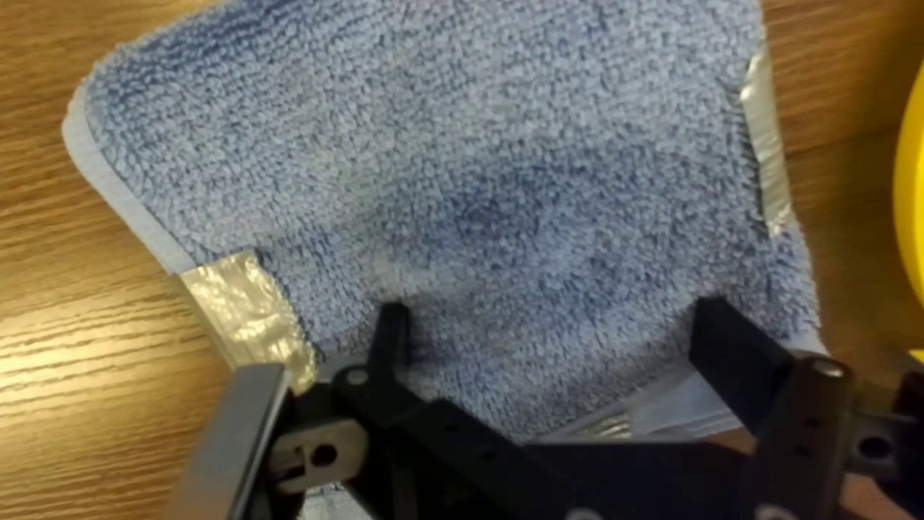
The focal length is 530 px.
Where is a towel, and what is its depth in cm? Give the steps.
Pixel: (473, 159)
Edge pixels: (125, 220), (763, 220)
Span in pixels = 763 - 125 = 638 px
Physical span: about 17.6 cm
Distance = focal length * physical span / span in pixels = 530 * 17.6 / 638 = 14.6 cm
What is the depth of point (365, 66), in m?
0.137
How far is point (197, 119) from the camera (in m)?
0.140
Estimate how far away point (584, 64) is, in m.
0.138
